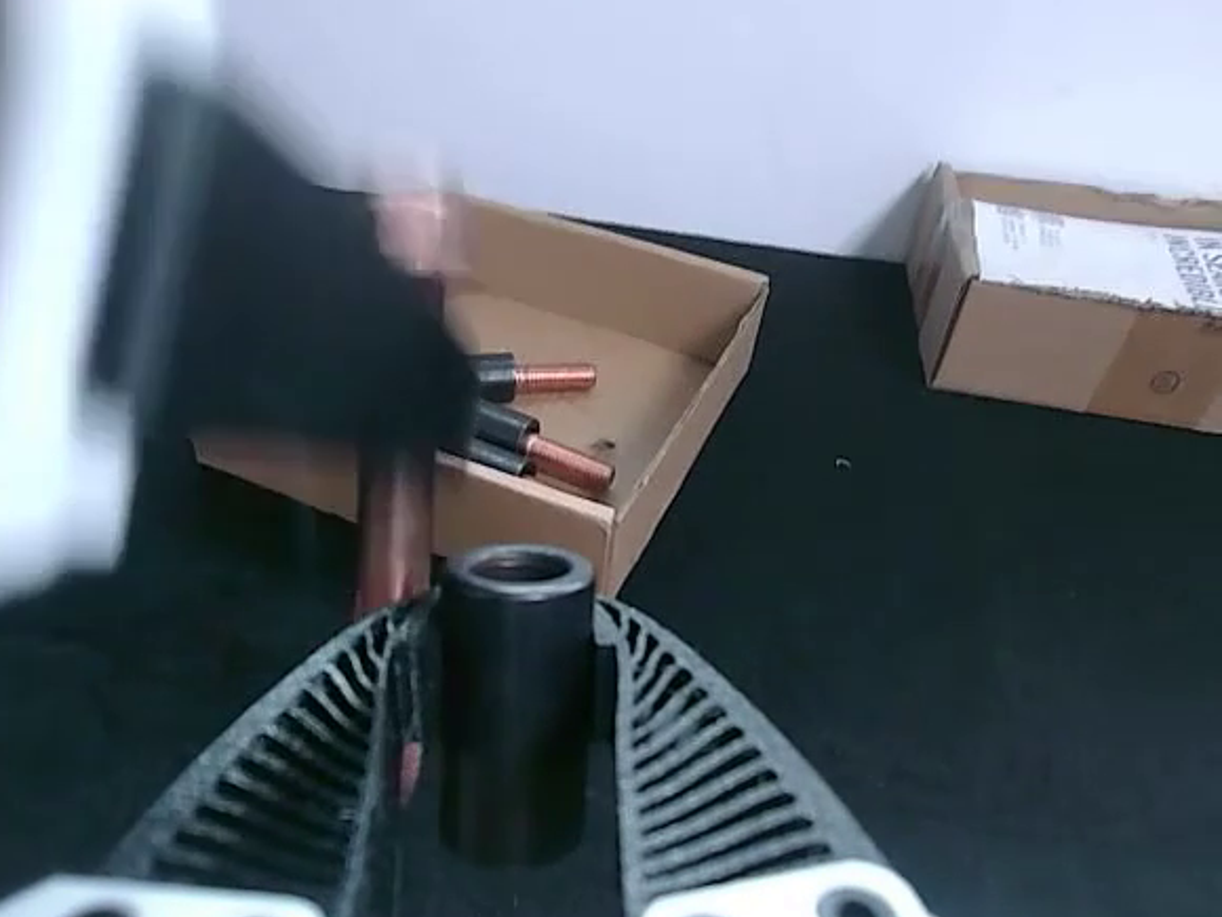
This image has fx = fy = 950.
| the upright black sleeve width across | 0.8 in |
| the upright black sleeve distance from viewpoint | 4.8 in |
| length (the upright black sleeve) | 1.7 in |
